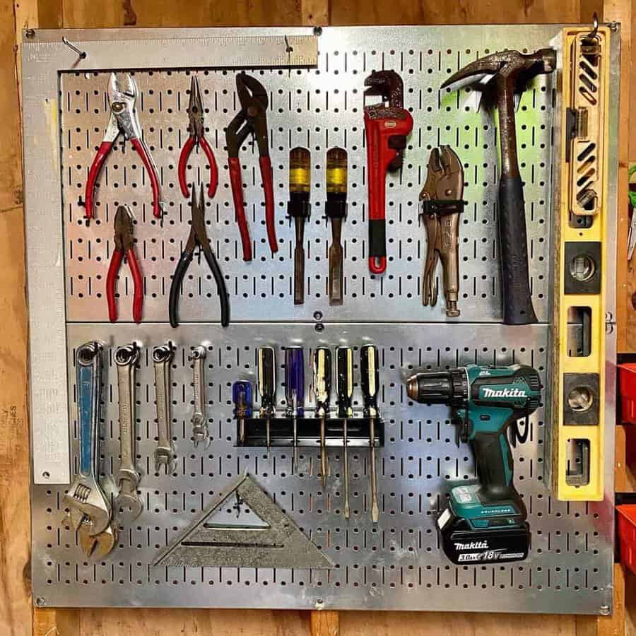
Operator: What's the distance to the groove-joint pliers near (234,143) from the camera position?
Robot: 1180 mm
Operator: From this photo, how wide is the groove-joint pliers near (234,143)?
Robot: 53 mm
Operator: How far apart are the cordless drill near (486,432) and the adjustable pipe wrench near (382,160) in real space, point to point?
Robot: 385 mm
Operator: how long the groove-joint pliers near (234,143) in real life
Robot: 250 mm
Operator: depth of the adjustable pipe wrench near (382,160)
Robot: 1170 mm
